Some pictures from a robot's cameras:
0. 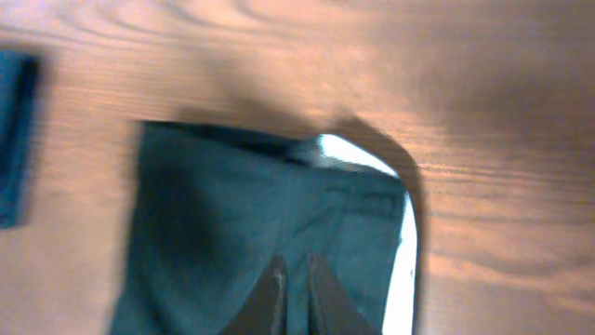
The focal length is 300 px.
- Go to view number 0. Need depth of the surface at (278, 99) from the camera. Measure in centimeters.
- 31.0 cm
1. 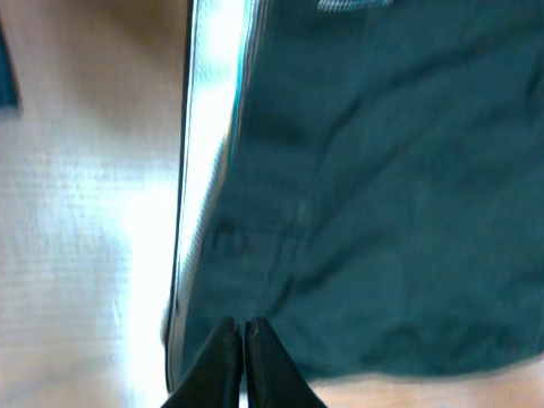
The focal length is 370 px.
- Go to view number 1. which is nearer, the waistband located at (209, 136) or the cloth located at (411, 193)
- the waistband
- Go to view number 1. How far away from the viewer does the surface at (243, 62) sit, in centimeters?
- 15.4 cm
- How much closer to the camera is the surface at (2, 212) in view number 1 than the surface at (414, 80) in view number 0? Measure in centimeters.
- 12.5 cm
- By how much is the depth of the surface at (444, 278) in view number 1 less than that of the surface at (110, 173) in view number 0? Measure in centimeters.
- 11.4 cm
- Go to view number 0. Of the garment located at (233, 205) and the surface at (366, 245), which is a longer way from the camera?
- the garment located at (233, 205)
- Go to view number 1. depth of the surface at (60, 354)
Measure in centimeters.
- 18.0 cm
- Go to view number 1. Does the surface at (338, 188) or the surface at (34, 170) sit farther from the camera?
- the surface at (338, 188)
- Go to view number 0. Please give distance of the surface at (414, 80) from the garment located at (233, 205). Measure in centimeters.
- 20.2 cm
